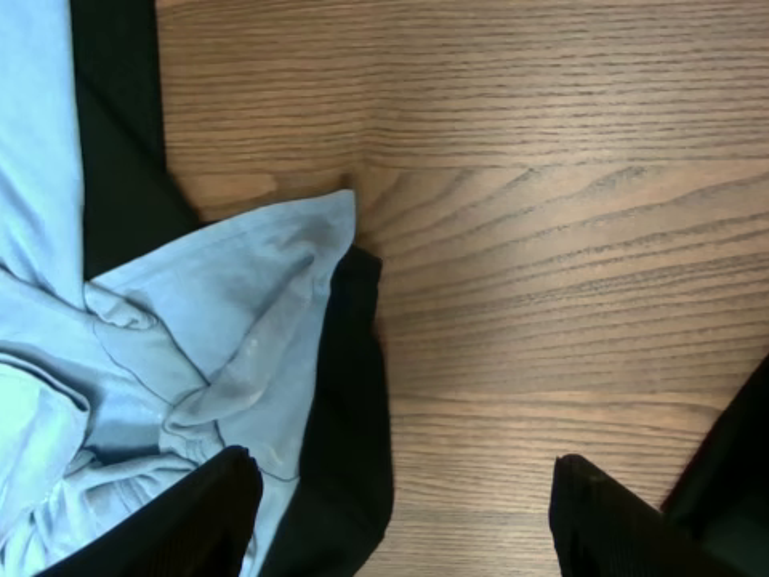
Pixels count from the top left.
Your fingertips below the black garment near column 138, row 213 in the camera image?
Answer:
Yes.
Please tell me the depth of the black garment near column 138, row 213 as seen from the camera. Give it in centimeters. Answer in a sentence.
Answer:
That's 26.7 centimeters.
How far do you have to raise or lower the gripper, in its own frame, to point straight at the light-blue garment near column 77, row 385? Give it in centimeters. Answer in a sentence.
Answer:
The gripper should go 10.2 centimeters down.
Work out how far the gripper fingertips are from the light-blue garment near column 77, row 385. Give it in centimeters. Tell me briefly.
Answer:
roughly 26.4 centimeters
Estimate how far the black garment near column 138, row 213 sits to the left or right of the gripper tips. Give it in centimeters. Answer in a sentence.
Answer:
That's 13.7 centimeters to the left.
